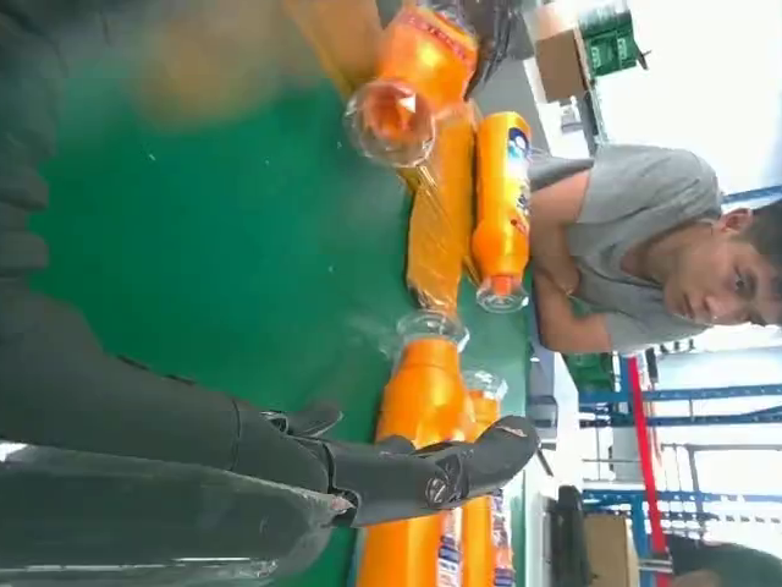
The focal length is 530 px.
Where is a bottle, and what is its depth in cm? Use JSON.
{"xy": [497, 241], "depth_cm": 64.9}
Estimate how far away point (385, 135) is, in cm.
43.4
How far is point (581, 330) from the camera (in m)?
1.014
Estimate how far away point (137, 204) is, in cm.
24.1
